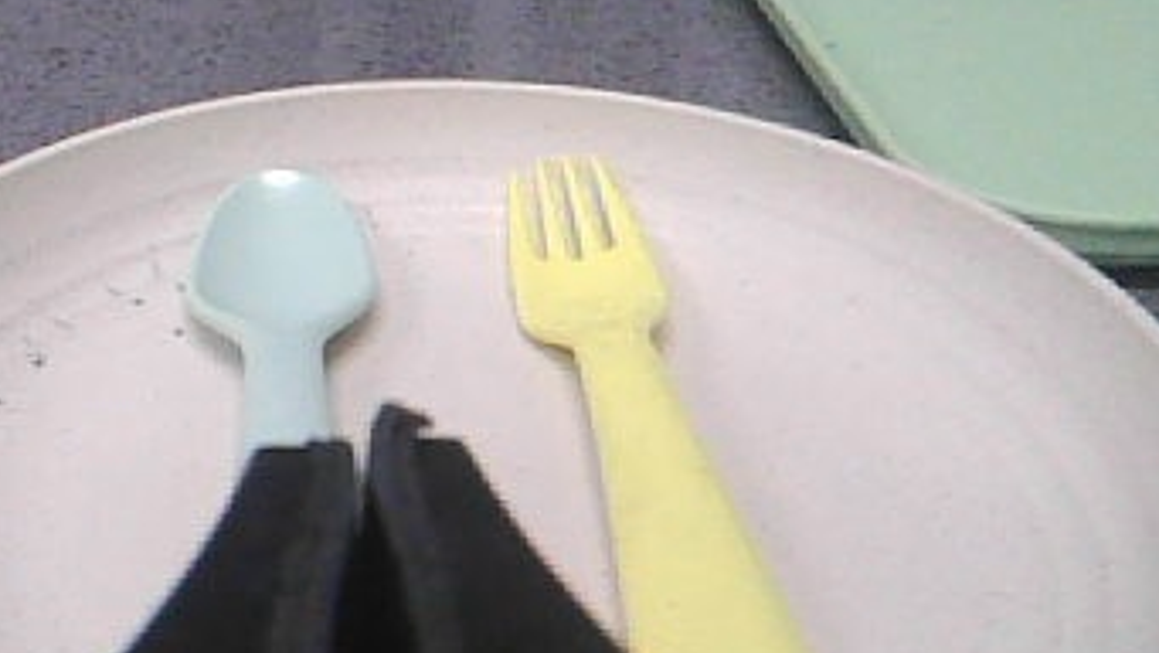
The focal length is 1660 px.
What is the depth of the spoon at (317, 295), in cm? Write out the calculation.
Real span ≈ 3.0 cm
Edges: (221, 332), (373, 274)
Span in the image = √((373 − 221)² + (332 − 274)²) = 163 px
Depth = focal length × real span ÷ span in the image = 1660 × 3.0 ÷ 163 = 30.6 cm
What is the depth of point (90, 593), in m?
0.228
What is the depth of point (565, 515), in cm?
24.3
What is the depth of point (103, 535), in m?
0.240
